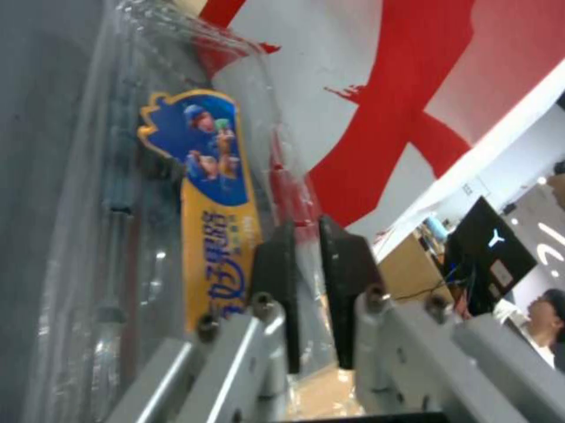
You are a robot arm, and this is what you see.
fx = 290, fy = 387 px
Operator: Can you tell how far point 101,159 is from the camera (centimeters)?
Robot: 16.1
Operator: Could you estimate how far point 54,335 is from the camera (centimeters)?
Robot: 10.6
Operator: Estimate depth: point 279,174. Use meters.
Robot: 0.279
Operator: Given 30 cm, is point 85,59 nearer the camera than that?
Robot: yes
